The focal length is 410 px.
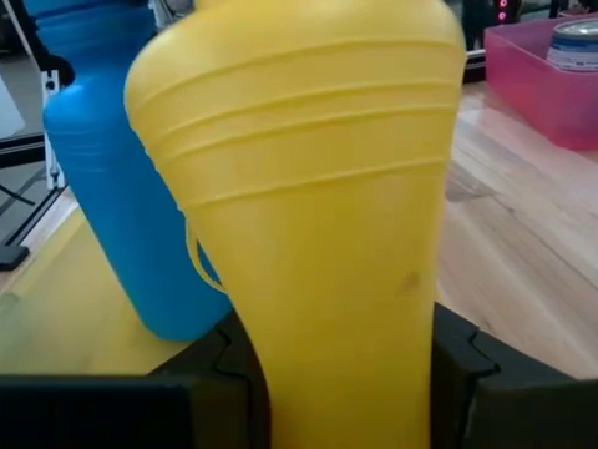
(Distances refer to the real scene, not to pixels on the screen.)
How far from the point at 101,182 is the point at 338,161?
0.149 meters

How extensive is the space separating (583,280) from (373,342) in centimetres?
21.7

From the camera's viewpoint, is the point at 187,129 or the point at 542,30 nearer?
the point at 187,129

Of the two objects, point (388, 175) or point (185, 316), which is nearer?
point (388, 175)

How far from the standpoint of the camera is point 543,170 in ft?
1.096

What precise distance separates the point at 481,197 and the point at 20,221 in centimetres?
42.7

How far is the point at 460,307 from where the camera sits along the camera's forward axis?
0.222 metres

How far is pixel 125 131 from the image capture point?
16.6 cm

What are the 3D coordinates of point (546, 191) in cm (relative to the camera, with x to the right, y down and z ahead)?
(18.8, -2.5, 30.8)

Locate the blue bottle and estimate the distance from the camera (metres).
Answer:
(126,200), 0.181 metres

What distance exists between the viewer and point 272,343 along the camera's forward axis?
0.222 feet

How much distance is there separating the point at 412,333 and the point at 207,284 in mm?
160

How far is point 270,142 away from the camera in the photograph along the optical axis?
0.197 ft

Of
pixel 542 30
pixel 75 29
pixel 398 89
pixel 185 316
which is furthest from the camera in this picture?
pixel 542 30

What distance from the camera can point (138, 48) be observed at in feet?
0.558

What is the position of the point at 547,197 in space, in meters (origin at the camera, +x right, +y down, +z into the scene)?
(0.184, -0.020, 0.300)

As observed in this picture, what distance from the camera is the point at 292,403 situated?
0.069 metres

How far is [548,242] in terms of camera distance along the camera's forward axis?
25.7 centimetres
